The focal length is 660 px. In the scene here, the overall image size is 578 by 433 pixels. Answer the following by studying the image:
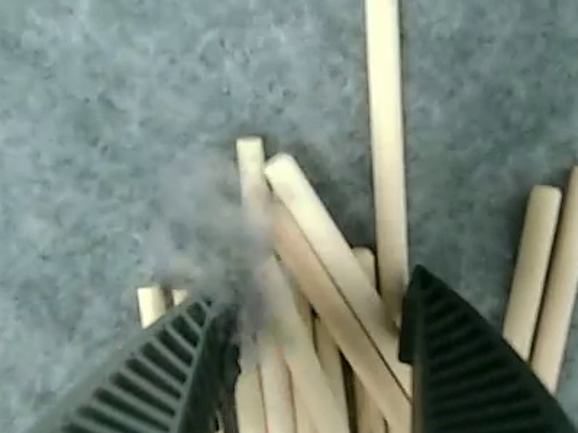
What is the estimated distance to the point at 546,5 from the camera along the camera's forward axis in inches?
4.91

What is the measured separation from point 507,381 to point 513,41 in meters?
0.065

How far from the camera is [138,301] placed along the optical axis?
123 mm

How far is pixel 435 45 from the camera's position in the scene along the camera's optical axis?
12.2 centimetres

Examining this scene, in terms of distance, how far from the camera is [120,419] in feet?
0.301

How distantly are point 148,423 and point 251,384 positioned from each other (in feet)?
0.124

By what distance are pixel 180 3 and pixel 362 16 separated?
0.106ft

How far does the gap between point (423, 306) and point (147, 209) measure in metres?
0.052

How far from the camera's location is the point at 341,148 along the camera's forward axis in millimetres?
123

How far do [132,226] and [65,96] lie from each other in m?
0.025

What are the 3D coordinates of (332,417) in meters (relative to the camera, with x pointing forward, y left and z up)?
(0.127, -0.008, -0.039)

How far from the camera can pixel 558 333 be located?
0.136m

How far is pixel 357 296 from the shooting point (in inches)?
4.87

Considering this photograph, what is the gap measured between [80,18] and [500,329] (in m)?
0.101

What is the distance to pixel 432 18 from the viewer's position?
12.1 centimetres

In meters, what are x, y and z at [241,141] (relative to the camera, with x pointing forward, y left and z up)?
(0.118, 0.009, 0.013)

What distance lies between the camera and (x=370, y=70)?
0.394ft

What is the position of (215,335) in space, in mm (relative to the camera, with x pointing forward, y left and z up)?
(116, 13, -21)
